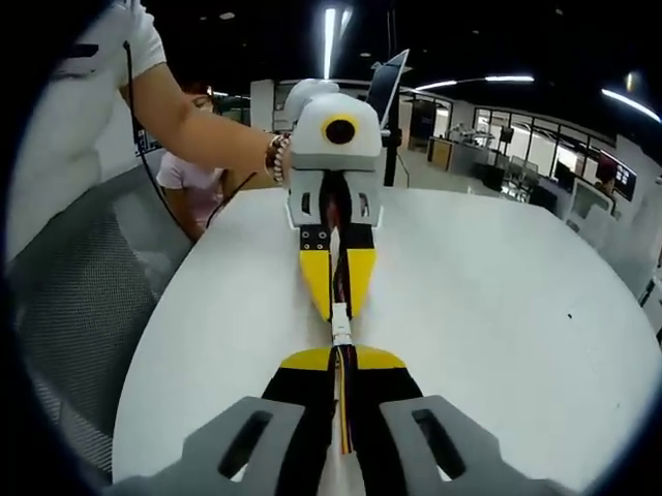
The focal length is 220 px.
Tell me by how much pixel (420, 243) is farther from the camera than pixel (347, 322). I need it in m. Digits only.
0.204
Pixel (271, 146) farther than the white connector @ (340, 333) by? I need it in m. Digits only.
0.113
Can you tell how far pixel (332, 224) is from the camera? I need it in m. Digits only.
0.194
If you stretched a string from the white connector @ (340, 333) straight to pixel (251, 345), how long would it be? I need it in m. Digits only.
0.104
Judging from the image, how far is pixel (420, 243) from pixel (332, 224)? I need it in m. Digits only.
0.199
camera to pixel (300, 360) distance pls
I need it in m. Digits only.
0.089
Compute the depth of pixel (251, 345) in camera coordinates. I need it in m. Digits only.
0.180
